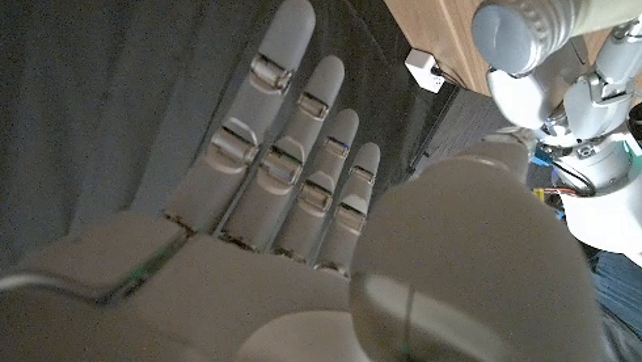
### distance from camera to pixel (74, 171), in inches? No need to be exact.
18

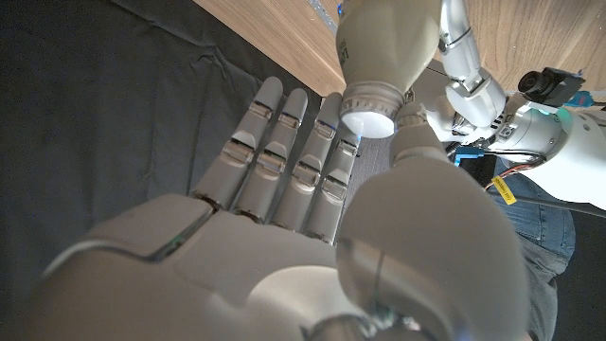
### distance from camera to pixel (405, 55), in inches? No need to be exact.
4

